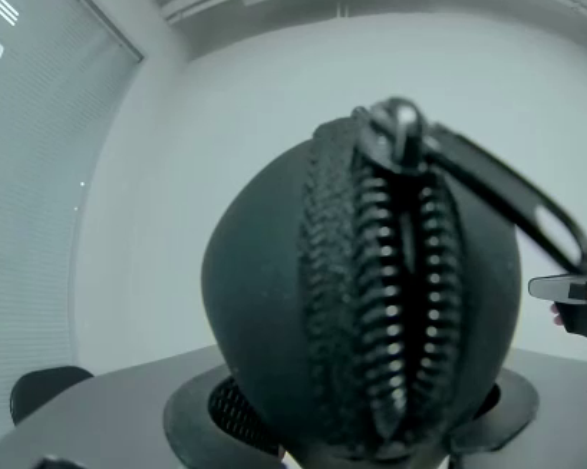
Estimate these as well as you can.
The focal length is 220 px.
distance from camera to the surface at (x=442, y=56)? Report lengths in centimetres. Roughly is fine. Approximately 70 centimetres
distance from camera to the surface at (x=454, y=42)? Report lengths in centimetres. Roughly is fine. Approximately 70 centimetres
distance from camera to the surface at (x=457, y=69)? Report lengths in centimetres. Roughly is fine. Approximately 66 centimetres
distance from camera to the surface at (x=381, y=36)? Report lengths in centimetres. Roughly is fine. Approximately 86 centimetres
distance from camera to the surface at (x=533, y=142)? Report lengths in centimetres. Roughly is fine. Approximately 48 centimetres
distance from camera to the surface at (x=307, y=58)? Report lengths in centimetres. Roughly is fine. Approximately 97 centimetres
